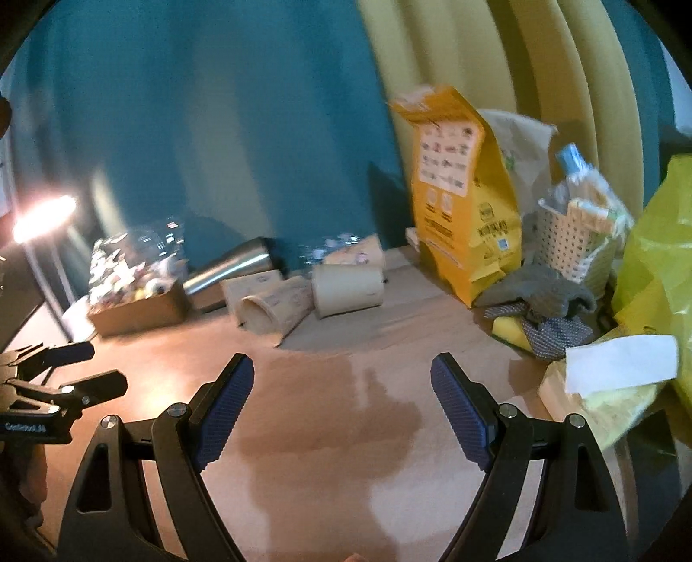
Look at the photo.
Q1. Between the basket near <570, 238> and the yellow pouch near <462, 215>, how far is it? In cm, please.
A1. 13.7 cm

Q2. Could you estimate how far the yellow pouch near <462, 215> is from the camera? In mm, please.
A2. 266 mm

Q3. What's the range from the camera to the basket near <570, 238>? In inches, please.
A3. 8.6 in

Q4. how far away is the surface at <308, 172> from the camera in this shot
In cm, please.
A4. 41.9 cm

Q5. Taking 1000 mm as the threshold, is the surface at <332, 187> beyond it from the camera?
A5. No

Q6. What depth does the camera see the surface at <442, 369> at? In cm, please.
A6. 10.4 cm

